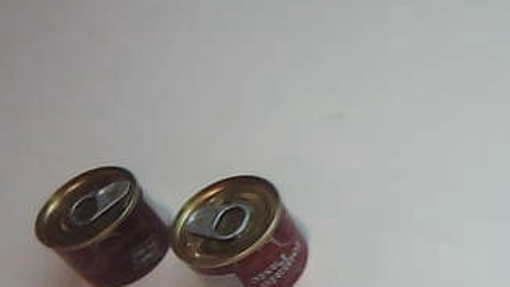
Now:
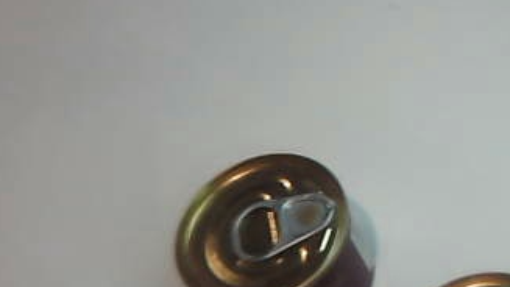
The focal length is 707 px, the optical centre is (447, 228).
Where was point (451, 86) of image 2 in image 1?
[211, 128]
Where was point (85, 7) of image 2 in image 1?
out of view
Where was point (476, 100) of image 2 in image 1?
[227, 130]
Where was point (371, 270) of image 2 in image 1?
[170, 228]
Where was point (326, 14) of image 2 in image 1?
[124, 114]
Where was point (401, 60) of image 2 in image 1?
[177, 124]
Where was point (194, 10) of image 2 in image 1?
[32, 138]
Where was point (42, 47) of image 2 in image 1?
out of view
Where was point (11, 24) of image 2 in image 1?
out of view
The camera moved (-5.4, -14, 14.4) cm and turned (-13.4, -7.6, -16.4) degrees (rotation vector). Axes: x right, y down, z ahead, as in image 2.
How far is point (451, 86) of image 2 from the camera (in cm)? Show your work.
Match in image 1: (211, 128)
Lens distortion: small
With the camera's turn undone = (211, 128) rotated by (13.4, 7.6, 16.4) degrees = (360, -95)
Parallax in y = -95 - 86 = -181 px
Pixels from centre = -95 - 228 = -323 px
Depth = (focal length · move down - pixels from centre · move ahead) / parallax = (707 · (-14) - (-323) · 14.4) / (-181) = (-9898 - (-4651.2)) / (-181) = -5246.8 / (-181) = 29.0 cm
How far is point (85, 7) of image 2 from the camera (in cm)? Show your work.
Match in image 1: out of view, so can't triangulate
Depth ≈ 35.8 cm
